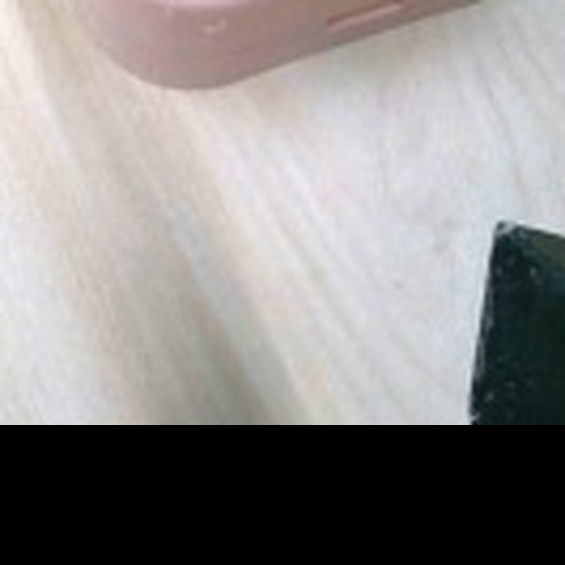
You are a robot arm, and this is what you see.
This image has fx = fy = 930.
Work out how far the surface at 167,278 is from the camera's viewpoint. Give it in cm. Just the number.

15.8

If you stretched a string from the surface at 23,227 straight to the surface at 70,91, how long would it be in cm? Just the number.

2.6

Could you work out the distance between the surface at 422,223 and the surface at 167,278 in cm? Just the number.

4.5

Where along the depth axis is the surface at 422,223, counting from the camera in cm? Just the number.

16.6

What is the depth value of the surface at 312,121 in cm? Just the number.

16.7

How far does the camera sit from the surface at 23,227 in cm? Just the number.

15.5

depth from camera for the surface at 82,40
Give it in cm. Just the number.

16.2

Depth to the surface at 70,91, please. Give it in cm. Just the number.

16.0

